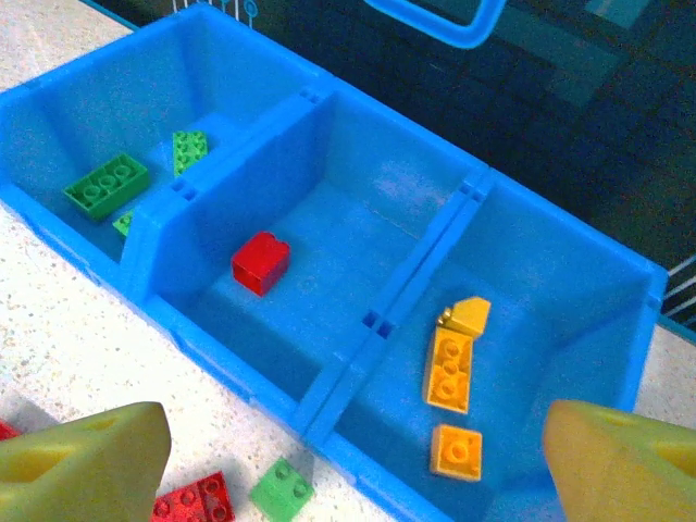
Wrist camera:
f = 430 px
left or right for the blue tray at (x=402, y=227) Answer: From what I can see, right.
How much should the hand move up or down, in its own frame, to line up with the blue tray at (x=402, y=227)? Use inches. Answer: Move 3.2 in down.
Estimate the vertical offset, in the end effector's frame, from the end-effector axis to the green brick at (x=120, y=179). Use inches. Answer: Go 1.1 in down.
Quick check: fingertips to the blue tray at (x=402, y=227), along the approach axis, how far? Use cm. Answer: Roughly 32.9 cm ahead of the tips.
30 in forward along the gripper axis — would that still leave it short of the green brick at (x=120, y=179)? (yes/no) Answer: no
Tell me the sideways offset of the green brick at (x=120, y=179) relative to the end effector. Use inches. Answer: Close to 8.3 in to the left.
